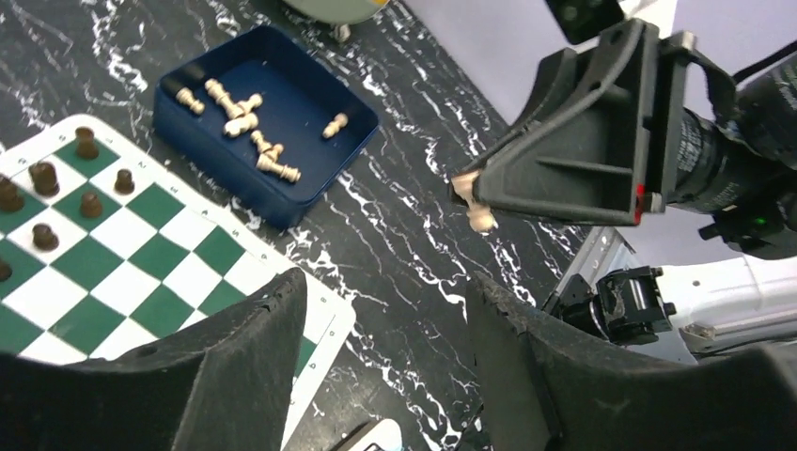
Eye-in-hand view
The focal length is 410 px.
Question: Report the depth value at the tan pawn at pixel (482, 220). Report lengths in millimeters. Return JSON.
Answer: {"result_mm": 188}

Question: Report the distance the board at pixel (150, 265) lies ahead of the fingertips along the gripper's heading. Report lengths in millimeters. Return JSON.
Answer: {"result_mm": 120}

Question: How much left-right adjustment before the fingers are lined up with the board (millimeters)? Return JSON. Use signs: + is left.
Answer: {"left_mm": 208}

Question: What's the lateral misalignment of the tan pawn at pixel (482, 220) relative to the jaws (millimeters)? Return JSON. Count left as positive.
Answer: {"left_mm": -45}

